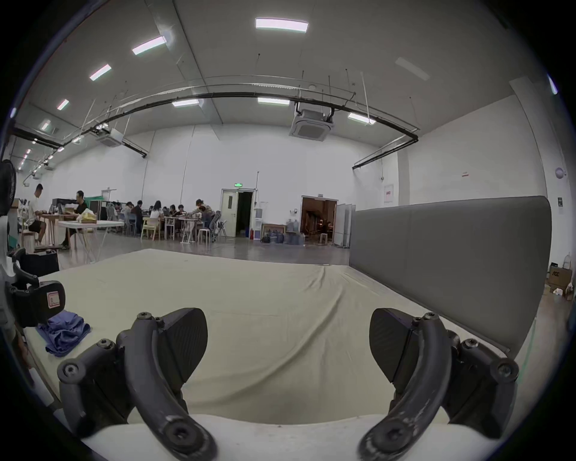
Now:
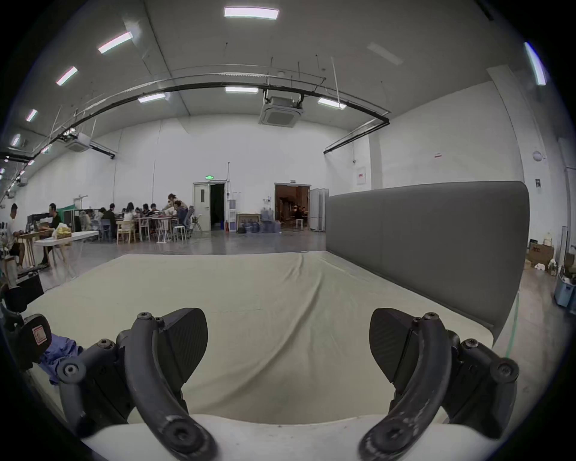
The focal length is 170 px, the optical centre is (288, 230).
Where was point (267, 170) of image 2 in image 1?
[295, 182]
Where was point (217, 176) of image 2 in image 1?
[246, 185]
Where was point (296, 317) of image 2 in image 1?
[312, 327]
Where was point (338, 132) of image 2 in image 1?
[367, 148]
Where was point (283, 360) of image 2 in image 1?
[293, 367]
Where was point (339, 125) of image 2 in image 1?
[368, 141]
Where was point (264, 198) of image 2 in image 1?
[291, 210]
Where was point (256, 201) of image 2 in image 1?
[282, 212]
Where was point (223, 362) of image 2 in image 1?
[231, 362]
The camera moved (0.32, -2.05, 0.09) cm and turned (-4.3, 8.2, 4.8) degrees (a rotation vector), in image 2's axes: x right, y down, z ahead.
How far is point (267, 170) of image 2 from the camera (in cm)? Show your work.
Same point in image 1: (295, 182)
Lens distortion: small
Corrected for the turn = (295, 182) rotated by (4.3, -8.2, -4.8) degrees = (266, 168)
Disparity in y = 168 - 170 = -2 px, too small to triangulate
Depth by eye: about 712.4 cm
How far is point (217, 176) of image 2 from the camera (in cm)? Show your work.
Same point in image 1: (246, 185)
Lens distortion: too large to triangulate
Depth by eye: about 658.3 cm
